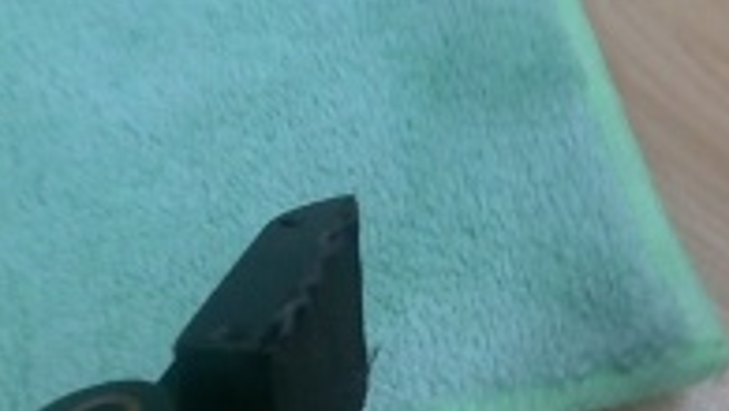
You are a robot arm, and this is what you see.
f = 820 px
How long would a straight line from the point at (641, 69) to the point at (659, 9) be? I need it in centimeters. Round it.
It's about 2 cm.
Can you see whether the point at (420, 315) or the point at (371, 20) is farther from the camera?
the point at (371, 20)
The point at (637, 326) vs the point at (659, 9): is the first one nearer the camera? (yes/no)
Yes.
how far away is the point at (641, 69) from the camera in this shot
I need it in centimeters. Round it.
That's 17 cm.
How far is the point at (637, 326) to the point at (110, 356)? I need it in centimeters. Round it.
Best guess: 10 cm.
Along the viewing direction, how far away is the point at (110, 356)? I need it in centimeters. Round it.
Approximately 16 cm.
